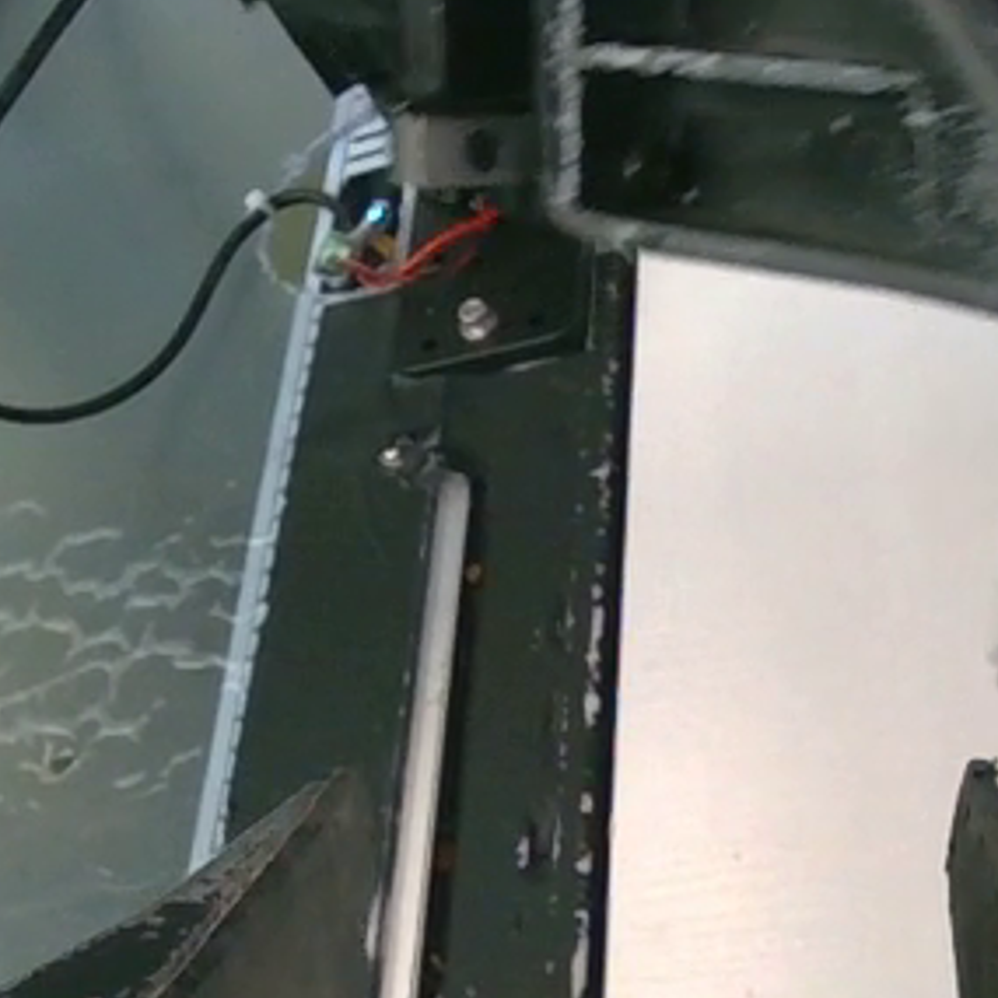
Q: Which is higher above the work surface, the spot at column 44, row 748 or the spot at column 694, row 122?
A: spot at column 694, row 122
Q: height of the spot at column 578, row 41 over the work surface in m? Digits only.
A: 0.232
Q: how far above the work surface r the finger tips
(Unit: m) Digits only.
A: 0.222
